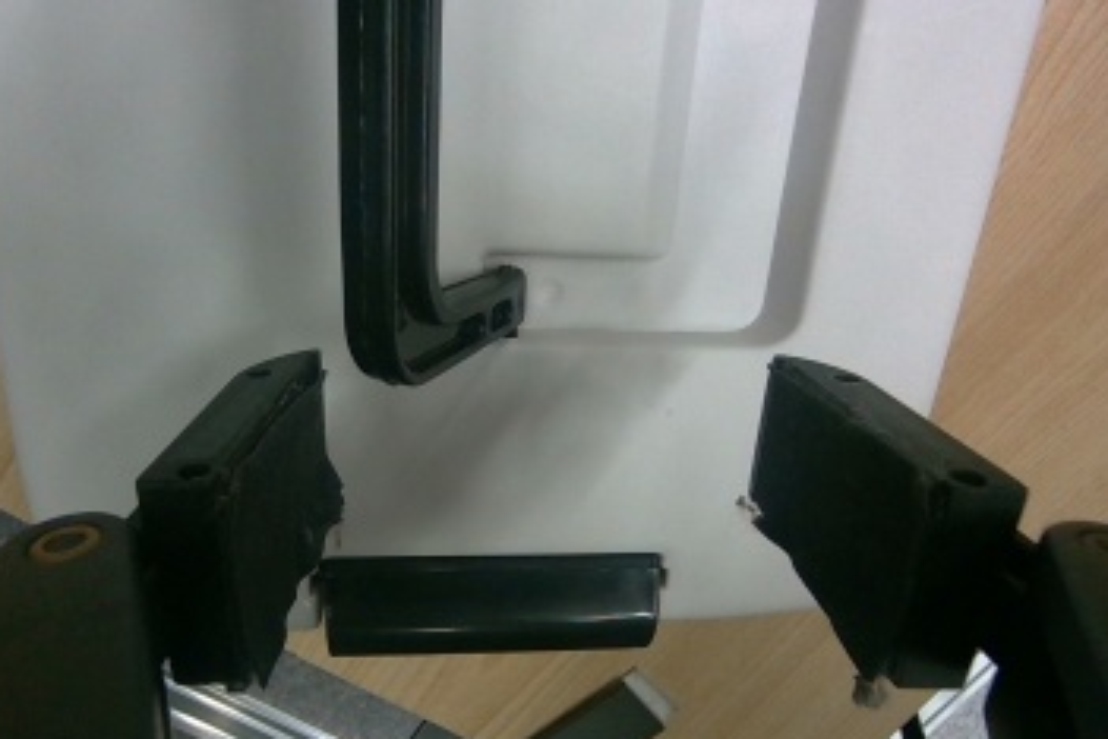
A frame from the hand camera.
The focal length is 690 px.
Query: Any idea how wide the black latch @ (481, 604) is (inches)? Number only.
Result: 0.8
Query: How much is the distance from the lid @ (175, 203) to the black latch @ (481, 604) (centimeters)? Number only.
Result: 9.7
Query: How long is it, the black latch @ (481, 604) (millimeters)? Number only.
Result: 70
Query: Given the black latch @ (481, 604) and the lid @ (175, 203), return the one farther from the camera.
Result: black latch
